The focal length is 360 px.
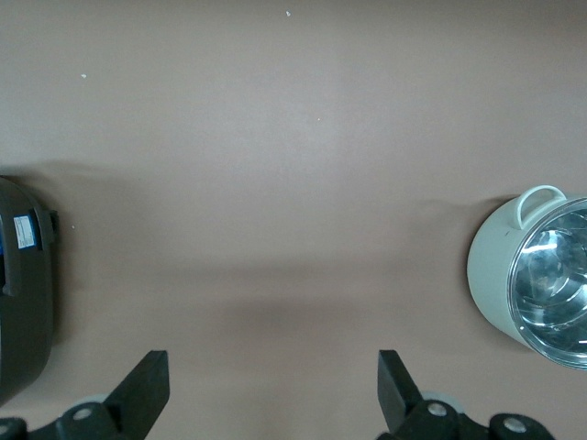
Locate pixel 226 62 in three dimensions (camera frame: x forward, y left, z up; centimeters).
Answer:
(55.8, 11.1, 25.5)

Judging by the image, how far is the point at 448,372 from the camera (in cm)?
61.4

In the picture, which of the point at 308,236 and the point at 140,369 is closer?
the point at 140,369

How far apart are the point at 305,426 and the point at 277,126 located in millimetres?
517

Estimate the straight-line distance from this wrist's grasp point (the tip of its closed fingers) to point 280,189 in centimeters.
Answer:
43.2

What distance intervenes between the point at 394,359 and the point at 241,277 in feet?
1.56

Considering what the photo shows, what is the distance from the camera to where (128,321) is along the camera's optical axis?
60.0cm

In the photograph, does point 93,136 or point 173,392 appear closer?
point 93,136

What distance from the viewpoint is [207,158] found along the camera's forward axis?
0.57 m

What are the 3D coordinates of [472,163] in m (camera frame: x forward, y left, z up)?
(0.579, -0.289, 0.099)

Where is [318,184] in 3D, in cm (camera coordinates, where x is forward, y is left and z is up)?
(58.0, -3.6, 6.4)

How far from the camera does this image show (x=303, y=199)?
58.2cm

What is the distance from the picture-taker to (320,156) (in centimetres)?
57.5

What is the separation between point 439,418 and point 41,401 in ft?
2.46

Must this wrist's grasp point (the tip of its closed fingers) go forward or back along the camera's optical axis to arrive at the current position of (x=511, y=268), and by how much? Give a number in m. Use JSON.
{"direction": "forward", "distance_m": 0.305}

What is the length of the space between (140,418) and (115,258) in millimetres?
525

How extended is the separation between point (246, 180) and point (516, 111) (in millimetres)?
453

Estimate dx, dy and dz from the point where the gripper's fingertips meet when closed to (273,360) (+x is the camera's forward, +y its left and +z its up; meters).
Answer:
(0.445, 0.028, -0.173)

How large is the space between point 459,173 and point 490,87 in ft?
0.48

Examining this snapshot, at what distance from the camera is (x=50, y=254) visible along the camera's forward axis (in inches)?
23.07

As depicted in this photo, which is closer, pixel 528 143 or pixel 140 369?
pixel 140 369

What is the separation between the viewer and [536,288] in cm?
55.6

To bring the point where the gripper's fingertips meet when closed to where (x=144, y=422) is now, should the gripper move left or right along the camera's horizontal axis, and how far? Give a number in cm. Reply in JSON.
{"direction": "left", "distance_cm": 4.5}

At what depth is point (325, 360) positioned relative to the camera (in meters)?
0.61

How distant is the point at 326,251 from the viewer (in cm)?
59.1
